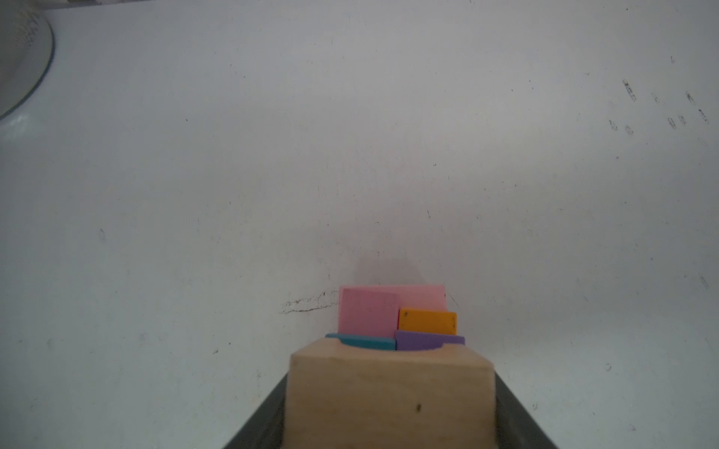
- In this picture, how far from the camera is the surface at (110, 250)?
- Approximately 17.2 centimeters
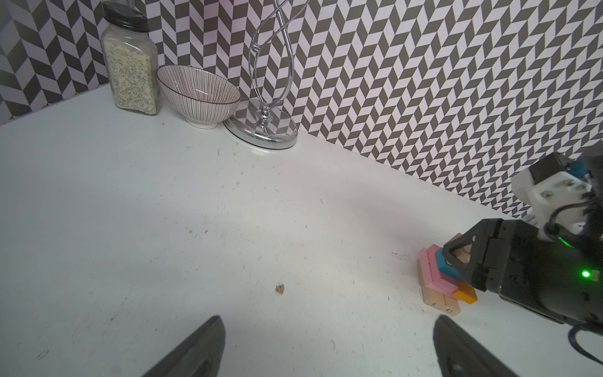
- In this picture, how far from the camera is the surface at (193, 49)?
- Approximately 43.3 centimeters
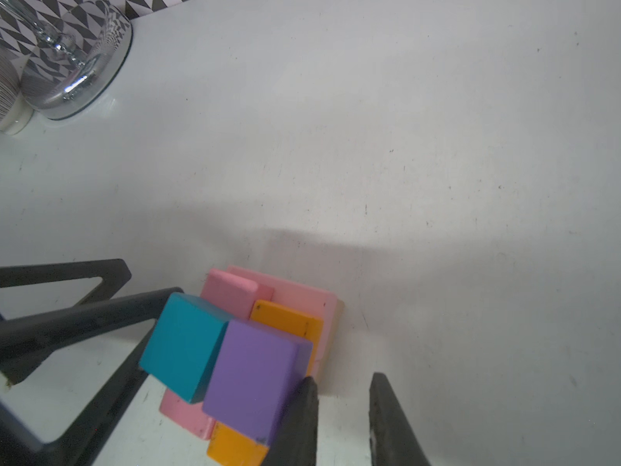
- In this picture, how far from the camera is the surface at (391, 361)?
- Approximately 12.2 centimeters
